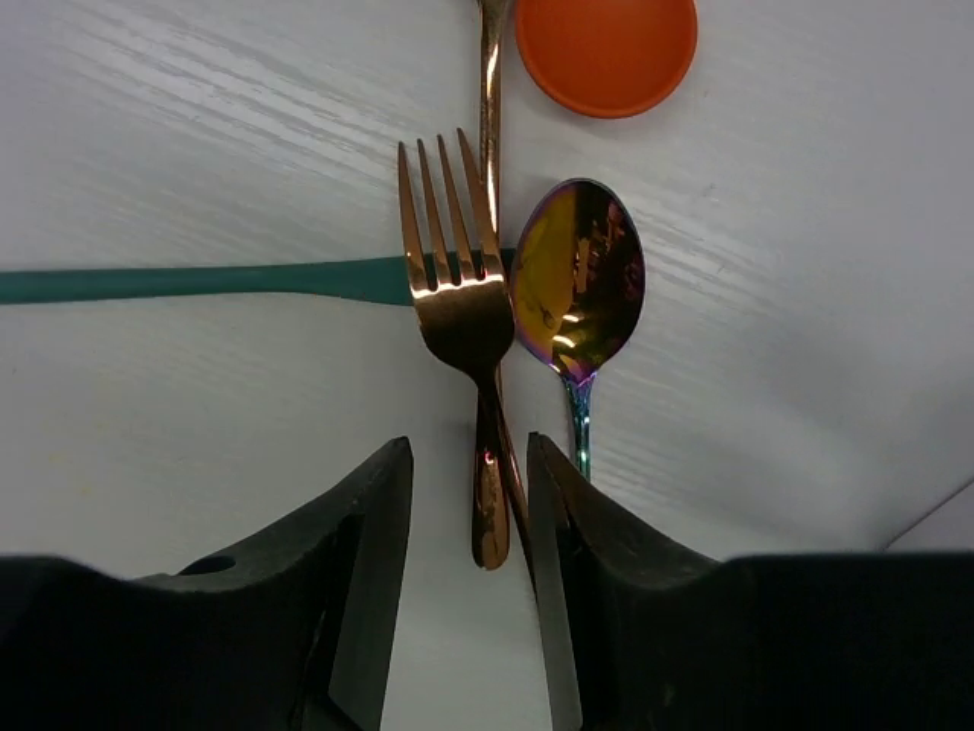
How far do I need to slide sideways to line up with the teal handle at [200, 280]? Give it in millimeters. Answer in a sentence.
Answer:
The left-right offset of the teal handle at [200, 280] with respect to the end effector is 72 mm left.
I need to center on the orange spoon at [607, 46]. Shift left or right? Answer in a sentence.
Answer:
For alignment with the orange spoon at [607, 46], the direction of travel is right.
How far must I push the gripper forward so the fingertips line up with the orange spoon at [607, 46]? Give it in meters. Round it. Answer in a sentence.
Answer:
In the pointing direction, the distance still to close between the jaws and the orange spoon at [607, 46] is 0.06 m.
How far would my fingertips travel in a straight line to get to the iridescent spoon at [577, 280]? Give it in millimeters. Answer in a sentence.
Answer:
The straight-line distance between the gripper tips and the iridescent spoon at [577, 280] is 49 mm.
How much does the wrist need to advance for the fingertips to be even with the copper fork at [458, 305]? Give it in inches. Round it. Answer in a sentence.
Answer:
Looking down the gripper's axis, the fingertips are behind the copper fork at [458, 305] by 1 in.
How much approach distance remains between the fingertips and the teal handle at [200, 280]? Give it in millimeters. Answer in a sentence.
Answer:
Looking down the gripper's axis, the fingertips are behind the teal handle at [200, 280] by 40 mm.
